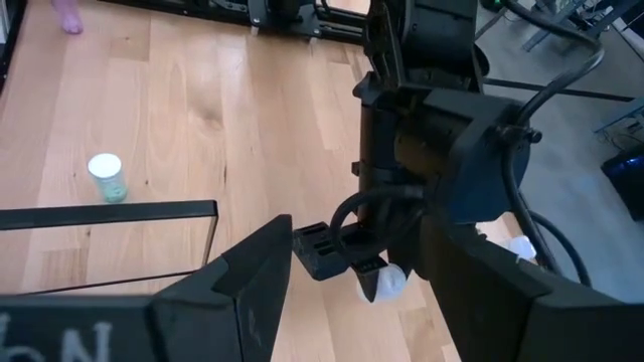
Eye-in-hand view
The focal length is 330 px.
Q: lateral offset of the translucent bottle seen at [104, 166] from the end effector's fingertips. No need to be exact.
Answer:
Left 8in.
What is the projected distance from the fingertips to the translucent bottle seen at [104, 166] along the approach direction? No need to be exact.
Answer:
8in.
